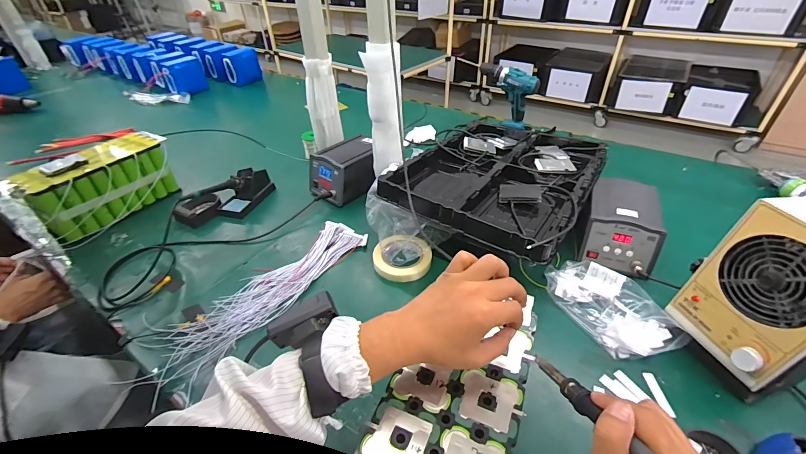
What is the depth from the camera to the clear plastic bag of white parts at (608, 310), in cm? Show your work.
Edges: (564, 263), (659, 354)
True size parallel to the image plane ≈ 22.4 cm
Apparent size = √((659 - 564)² + (354 - 263)²) = 132 px
Focal length ≈ 360 px
Distance from the camera = focal length × true size / apparent size = 360 × 22.4 / 132 = 61.1 cm
